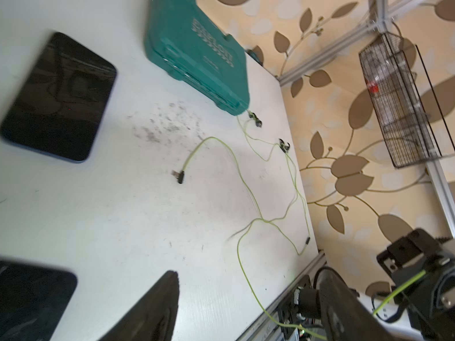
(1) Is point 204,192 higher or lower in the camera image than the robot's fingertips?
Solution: Higher
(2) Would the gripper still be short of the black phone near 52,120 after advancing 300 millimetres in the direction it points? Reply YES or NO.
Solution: NO
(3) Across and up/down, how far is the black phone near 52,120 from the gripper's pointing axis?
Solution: Left 8.6 inches and up 1.6 inches
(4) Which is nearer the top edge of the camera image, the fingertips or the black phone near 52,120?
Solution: The black phone near 52,120
